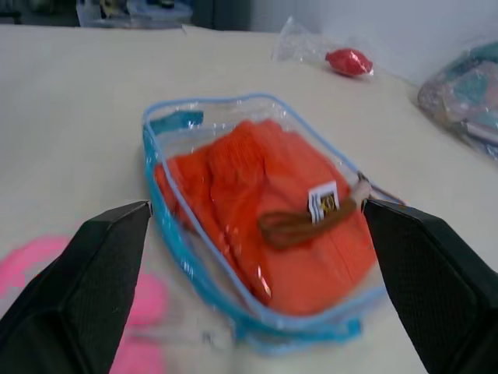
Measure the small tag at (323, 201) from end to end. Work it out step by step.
Actual span ≈ 2.2 cm
Edges: (319, 185), (327, 213)
Span in pixels = sqrt((327 - 319)^2 + (213 - 185)^2) = 29 px
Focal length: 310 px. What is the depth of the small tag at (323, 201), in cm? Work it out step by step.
Depth = focal length * actual span / span in pixels = 310 * 2.2 / 29 = 23.5 cm
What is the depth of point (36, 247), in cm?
15.6
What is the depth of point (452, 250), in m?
0.07
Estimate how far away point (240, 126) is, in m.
0.29
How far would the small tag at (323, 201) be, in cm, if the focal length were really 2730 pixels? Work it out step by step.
Depth = focal length * actual span / span in pixels = 2730 * 2.2 / 29 = 207.1 cm
